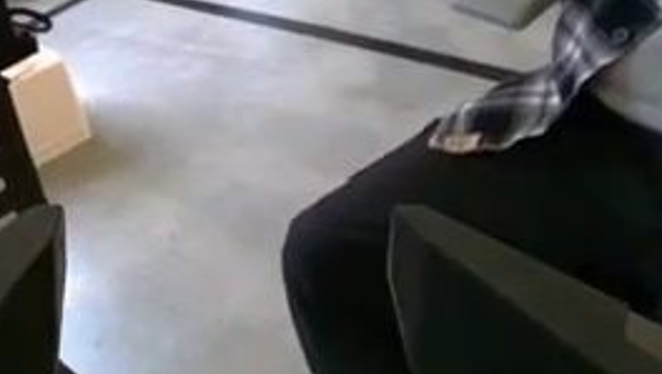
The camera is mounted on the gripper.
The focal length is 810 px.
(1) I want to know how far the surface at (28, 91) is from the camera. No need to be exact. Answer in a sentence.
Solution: That's 2.2m.
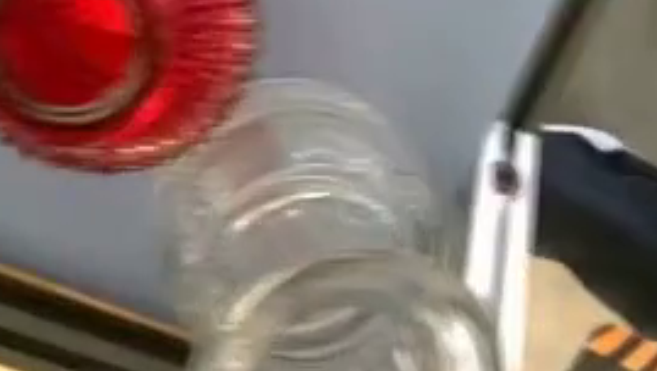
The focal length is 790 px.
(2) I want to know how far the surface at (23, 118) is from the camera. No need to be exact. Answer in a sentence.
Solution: That's 0.1m.
